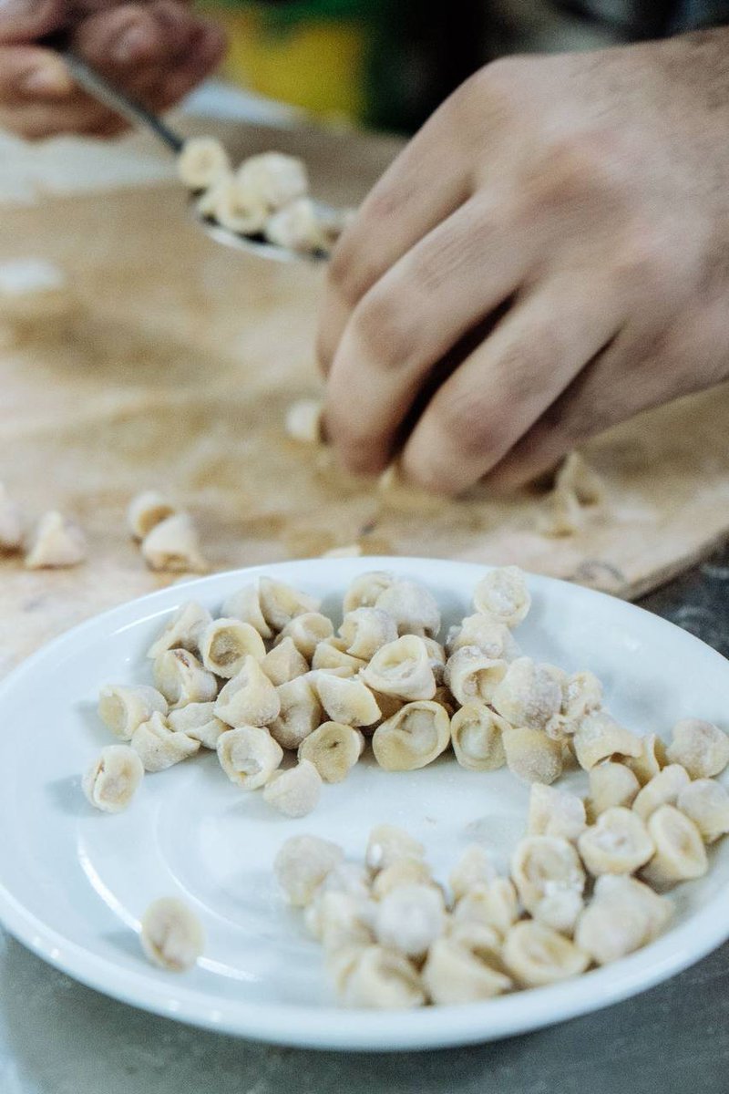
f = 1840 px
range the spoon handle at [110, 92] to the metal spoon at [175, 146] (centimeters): 3.0
